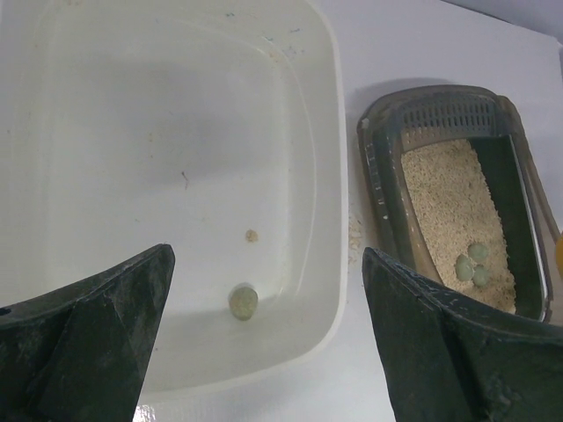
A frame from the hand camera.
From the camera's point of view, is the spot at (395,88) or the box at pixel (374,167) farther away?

The spot at (395,88)

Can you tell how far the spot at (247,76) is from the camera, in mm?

Approximately 379 mm

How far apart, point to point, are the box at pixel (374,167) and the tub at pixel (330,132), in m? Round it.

Approximately 0.08 m

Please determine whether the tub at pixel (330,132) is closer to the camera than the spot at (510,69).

Yep

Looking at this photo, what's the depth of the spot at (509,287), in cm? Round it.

Approximately 52 cm

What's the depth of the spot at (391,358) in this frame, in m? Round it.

Approximately 0.11 m

